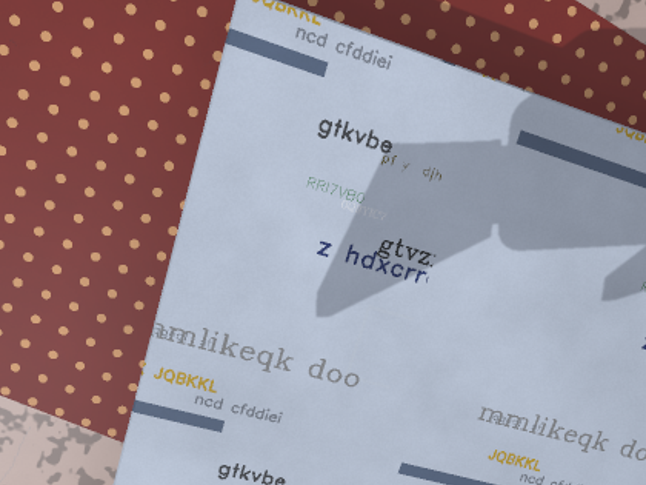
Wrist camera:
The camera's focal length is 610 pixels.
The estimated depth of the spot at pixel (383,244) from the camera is 21.4 cm.
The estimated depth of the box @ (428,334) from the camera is 22.1 cm.
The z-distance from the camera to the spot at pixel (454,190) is 21.2 cm.
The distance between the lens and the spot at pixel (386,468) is 22.9 cm.
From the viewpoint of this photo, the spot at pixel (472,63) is 24.6 cm away.
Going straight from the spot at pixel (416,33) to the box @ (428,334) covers 11.6 cm.
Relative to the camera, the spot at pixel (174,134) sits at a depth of 24.5 cm.
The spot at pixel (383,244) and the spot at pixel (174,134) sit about 9.4 cm from each other.
